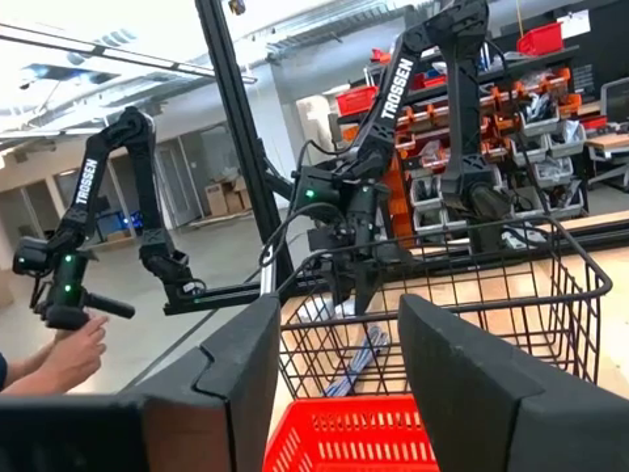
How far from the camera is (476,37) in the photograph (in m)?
0.637

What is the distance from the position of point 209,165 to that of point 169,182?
518 mm

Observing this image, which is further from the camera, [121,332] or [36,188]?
[36,188]

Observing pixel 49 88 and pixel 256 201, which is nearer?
pixel 256 201

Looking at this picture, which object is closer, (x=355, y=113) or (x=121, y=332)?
(x=355, y=113)

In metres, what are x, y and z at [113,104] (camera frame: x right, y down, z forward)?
(-2.421, -1.586, 4.976)

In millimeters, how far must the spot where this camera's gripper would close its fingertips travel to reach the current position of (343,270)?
544

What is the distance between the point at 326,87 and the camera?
16.221 feet

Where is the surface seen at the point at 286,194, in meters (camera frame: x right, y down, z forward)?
(-0.050, -0.072, 0.739)

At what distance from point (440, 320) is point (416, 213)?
89.24 inches

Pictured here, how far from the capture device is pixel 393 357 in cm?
51.3

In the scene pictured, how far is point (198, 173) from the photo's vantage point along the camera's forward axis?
505.9cm

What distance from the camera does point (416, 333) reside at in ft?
0.307

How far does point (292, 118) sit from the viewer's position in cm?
500.5

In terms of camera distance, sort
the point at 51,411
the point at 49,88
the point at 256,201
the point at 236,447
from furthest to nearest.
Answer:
the point at 49,88 → the point at 256,201 → the point at 236,447 → the point at 51,411

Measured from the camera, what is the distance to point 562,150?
2.011 meters

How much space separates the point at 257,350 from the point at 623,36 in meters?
4.532

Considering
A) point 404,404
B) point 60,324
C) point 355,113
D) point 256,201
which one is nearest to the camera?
point 404,404

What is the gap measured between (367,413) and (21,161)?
5.879 m

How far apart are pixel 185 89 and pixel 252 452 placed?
5.492m

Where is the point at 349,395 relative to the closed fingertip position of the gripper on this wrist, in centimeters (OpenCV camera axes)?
(3.1, 15.2, 34.5)

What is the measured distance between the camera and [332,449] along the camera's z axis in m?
0.347

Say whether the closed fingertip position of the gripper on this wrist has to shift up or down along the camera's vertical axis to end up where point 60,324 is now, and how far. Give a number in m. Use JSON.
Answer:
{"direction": "down", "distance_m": 0.112}

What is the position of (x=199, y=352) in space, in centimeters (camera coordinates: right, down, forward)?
(-2.0, 2.0, 7.1)

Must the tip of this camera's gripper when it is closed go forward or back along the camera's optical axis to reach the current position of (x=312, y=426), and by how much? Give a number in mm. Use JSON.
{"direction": "forward", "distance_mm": 242}

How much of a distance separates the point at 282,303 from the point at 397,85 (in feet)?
1.369

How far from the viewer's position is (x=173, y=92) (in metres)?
5.012
